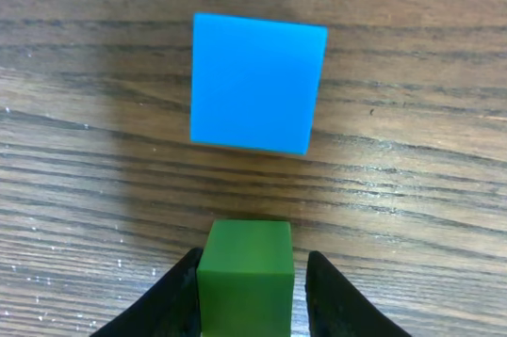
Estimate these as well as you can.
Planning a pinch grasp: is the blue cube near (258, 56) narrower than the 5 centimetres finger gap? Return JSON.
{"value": true}
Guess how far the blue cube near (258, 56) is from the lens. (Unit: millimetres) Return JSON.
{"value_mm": 62}
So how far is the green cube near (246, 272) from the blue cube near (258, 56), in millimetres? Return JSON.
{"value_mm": 51}
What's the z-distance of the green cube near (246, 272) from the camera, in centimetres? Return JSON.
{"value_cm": 7.8}
